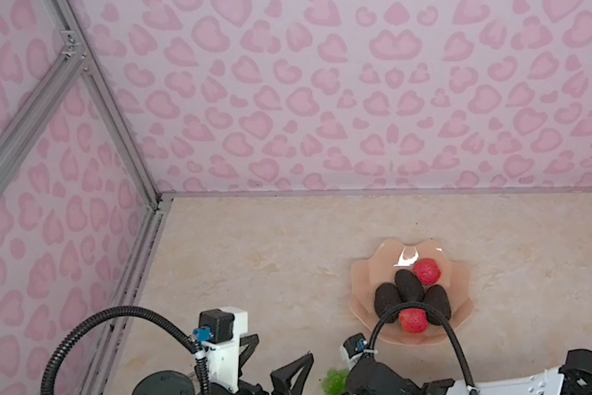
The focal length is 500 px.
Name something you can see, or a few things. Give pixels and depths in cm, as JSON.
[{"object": "diagonal aluminium frame bar", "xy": [67, 56], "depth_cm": 92.1}]
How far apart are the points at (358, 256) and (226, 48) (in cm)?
50.1
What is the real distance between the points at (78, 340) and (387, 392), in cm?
38.6
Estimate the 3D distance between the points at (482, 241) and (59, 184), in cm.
86.4
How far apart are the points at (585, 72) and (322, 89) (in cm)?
54.0
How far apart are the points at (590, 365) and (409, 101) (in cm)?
72.0
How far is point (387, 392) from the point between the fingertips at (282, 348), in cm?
15.2
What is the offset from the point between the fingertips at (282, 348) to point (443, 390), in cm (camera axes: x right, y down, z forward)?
21.2, 5.5, -0.3
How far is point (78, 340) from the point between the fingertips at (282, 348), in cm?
27.2
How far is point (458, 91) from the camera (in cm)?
106.3
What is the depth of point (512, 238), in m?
1.149
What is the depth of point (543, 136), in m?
1.149
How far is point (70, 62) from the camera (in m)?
0.907
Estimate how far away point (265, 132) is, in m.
1.133
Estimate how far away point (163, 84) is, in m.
1.037
